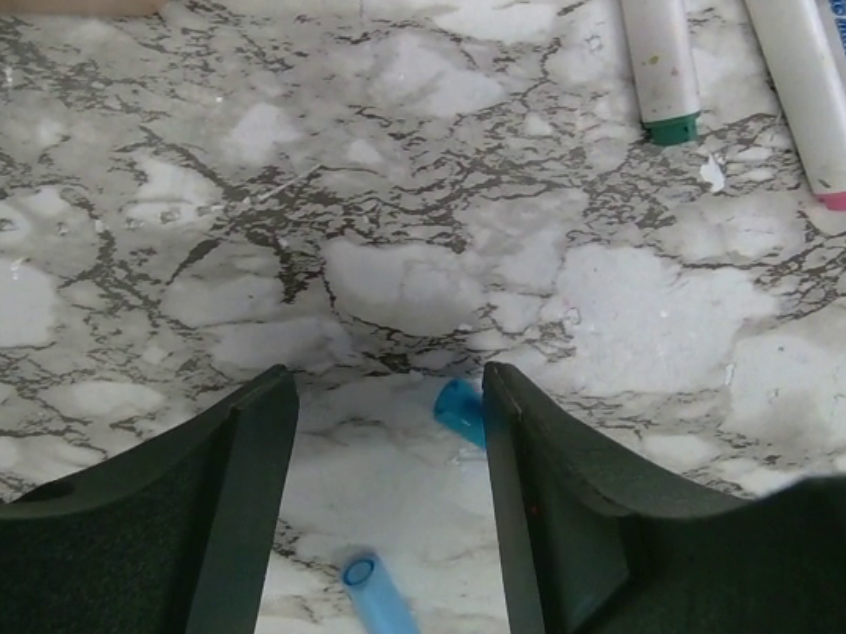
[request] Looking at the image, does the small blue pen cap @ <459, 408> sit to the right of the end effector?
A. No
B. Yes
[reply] B. Yes
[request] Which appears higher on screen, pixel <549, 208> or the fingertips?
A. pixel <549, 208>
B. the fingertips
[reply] A. pixel <549, 208>
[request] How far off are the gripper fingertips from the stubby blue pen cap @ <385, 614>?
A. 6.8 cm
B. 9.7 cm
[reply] A. 6.8 cm
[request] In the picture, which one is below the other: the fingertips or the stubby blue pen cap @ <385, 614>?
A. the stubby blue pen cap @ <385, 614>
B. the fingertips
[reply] A. the stubby blue pen cap @ <385, 614>
